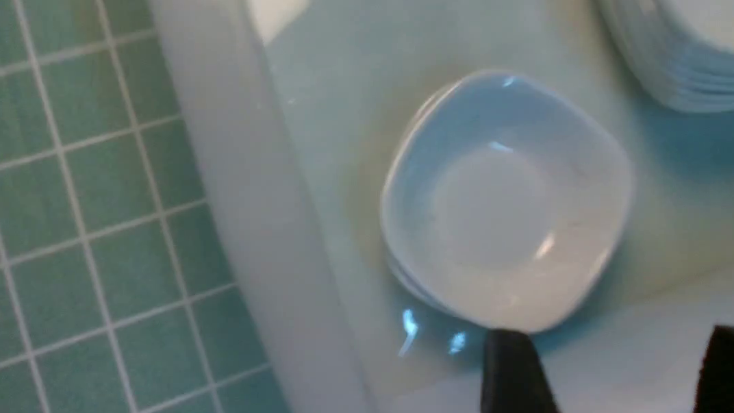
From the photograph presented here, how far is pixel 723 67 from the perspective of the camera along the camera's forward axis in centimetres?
31.8

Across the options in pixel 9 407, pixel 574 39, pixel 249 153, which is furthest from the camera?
pixel 574 39

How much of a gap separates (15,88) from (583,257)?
328 millimetres

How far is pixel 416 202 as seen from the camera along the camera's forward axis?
357 mm

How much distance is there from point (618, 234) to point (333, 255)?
0.168 m

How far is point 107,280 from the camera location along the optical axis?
332 mm

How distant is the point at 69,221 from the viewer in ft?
1.093

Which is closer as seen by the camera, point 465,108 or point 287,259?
point 287,259

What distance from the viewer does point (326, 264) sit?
0.739 ft

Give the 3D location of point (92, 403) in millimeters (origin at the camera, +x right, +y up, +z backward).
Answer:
(-139, -100, -324)

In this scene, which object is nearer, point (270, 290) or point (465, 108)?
point (270, 290)

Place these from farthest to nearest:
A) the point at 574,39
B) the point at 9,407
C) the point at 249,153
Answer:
the point at 574,39 > the point at 9,407 > the point at 249,153

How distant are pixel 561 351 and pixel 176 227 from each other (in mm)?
222

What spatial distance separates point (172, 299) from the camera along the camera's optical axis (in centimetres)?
33.6

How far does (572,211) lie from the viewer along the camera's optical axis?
1.210 ft

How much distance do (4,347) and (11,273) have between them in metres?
0.037

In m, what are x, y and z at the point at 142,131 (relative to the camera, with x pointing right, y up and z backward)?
(-0.121, 0.040, -0.344)

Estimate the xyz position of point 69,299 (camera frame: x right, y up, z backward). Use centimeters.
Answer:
(-15.3, -4.8, -32.8)

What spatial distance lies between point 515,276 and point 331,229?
110mm

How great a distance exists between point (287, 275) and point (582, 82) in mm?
250

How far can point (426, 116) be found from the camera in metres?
0.346

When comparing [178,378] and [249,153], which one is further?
[178,378]

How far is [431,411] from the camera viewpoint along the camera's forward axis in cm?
34.2
